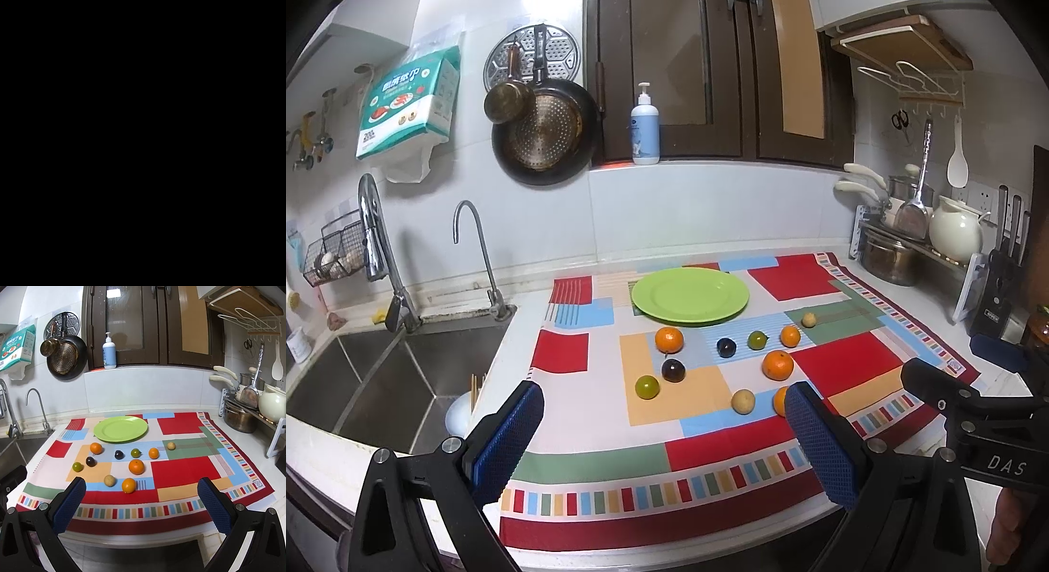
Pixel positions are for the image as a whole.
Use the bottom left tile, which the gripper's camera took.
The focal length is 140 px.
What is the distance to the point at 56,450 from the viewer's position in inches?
16.78

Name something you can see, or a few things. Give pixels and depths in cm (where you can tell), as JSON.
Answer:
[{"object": "white teapot", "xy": [272, 406]}, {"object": "bare green plate", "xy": [120, 429], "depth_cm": 55.8}, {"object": "colourful patchwork cloth", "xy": [183, 470], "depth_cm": 34.5}]

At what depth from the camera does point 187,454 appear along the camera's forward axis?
409mm

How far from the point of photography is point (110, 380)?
1.947ft

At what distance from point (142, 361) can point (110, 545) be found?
71.2 cm

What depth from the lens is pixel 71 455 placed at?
0.41 m

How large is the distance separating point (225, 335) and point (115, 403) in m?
0.75

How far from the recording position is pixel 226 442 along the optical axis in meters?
0.46

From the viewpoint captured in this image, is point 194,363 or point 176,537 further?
point 194,363

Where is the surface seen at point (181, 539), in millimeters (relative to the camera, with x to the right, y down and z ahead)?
(72, 200, 179)

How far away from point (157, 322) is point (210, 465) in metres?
0.68

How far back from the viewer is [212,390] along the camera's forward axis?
64.2 cm

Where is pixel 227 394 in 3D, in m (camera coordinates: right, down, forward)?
(0.454, -0.193, 0.610)

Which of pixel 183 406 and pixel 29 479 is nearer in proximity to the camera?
pixel 29 479

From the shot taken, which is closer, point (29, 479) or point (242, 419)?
point (29, 479)

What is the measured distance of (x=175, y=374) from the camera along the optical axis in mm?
598

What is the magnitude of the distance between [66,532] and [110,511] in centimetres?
11.2

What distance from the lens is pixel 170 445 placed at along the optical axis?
42.4 cm
